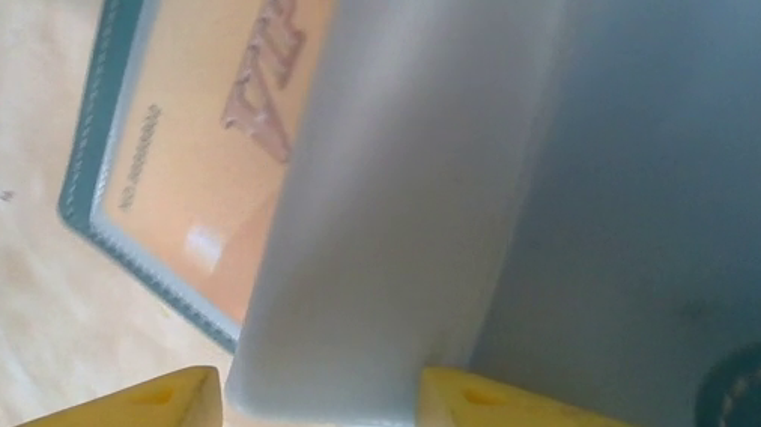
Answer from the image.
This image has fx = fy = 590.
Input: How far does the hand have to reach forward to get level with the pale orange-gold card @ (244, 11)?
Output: About 4.2 cm.
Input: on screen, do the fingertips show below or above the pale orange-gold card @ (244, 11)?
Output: Below.
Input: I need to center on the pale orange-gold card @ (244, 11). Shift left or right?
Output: Left.
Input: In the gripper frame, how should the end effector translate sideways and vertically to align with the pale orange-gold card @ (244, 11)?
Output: Left: 1.4 cm / up: 5.2 cm.
